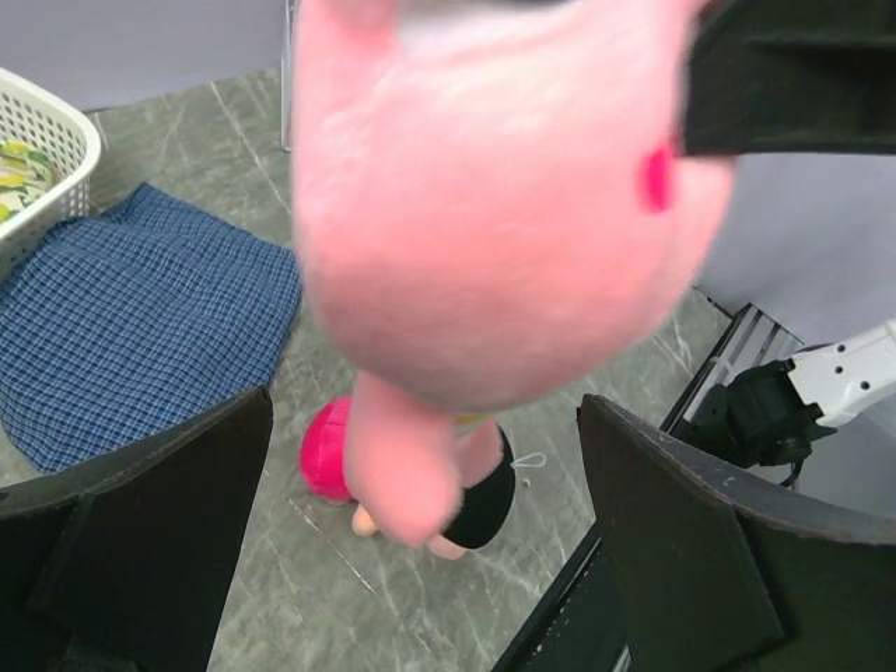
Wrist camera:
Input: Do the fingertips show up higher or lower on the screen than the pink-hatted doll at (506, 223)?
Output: Lower
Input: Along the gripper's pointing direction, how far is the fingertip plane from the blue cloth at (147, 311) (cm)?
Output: Around 22 centimetres
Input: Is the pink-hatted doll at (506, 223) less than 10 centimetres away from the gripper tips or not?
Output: Yes
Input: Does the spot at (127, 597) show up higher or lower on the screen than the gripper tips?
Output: Lower
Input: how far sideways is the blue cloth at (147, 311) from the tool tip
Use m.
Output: 0.25 metres to the left
